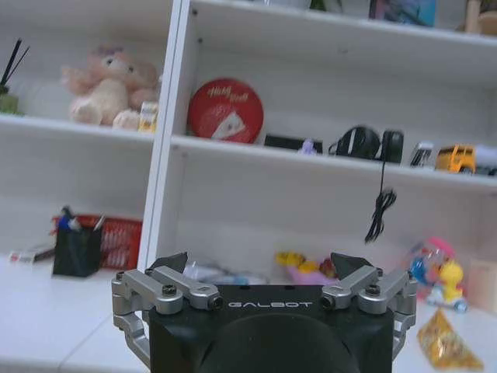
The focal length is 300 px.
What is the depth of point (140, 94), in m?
0.809
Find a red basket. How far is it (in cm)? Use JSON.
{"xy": [121, 233], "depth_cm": 73.6}
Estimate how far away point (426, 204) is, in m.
0.932
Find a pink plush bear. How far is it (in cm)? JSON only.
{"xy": [111, 89], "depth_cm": 78.4}
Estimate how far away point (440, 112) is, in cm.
94.0
